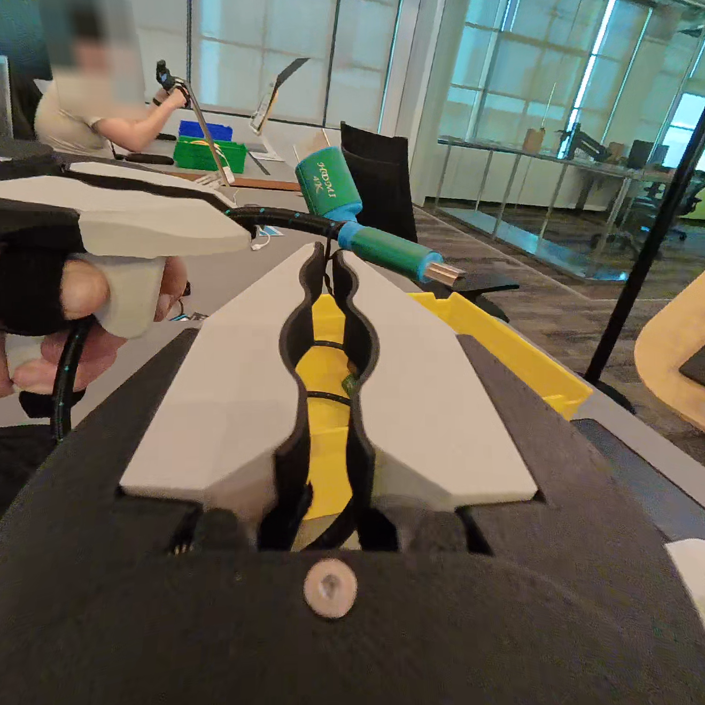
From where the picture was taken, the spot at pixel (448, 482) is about 2.7 inches away.
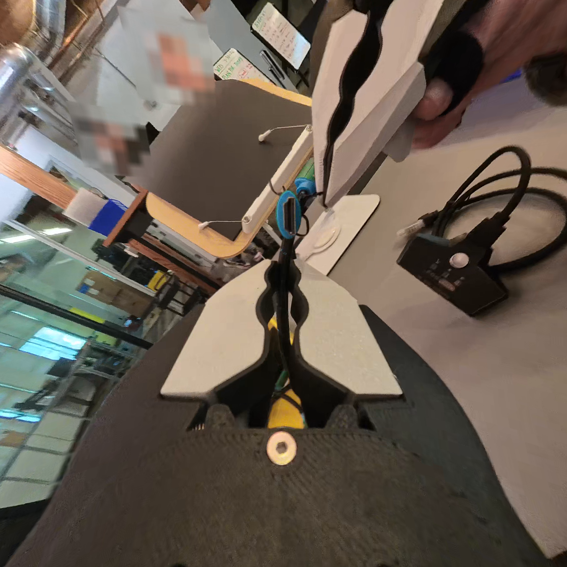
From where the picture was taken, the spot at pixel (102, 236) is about 134.7 inches away.
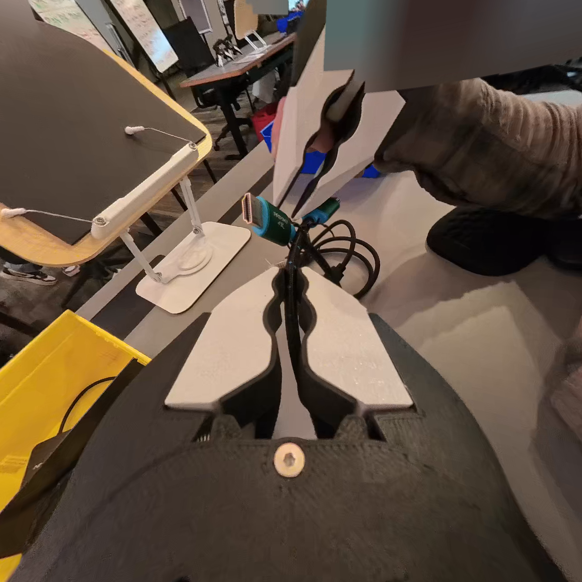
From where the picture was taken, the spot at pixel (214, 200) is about 25.5 inches away.
